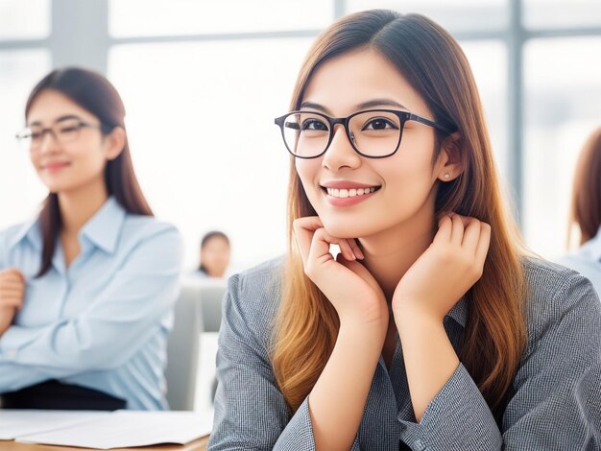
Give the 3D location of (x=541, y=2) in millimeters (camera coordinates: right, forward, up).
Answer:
(2051, 6457, 1896)

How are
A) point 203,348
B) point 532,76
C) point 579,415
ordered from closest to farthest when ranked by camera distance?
point 579,415 < point 203,348 < point 532,76

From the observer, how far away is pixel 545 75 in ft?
21.2

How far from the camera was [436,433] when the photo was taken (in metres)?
1.29

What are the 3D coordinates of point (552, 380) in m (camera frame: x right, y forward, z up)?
(0.44, 1.32, -0.27)

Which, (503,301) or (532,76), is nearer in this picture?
(503,301)

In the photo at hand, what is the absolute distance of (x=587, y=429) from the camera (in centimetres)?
130

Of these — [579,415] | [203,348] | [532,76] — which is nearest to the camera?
[579,415]

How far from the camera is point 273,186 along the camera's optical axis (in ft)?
22.0

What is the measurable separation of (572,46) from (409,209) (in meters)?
5.60

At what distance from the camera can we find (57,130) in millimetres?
2455

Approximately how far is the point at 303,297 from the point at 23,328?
1097mm

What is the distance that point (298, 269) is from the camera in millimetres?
1608

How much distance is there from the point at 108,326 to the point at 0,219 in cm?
560

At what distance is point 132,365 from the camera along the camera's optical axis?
238 centimetres

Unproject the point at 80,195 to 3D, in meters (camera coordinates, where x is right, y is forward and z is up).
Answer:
(-0.74, 2.55, 0.10)

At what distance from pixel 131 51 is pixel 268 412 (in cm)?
602

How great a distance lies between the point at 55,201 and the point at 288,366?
1.37 metres

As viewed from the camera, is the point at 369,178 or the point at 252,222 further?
the point at 252,222

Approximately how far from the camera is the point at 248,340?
155 centimetres

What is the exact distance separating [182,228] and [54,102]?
444 centimetres

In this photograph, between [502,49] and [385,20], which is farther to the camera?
[502,49]

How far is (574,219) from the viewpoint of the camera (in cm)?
264
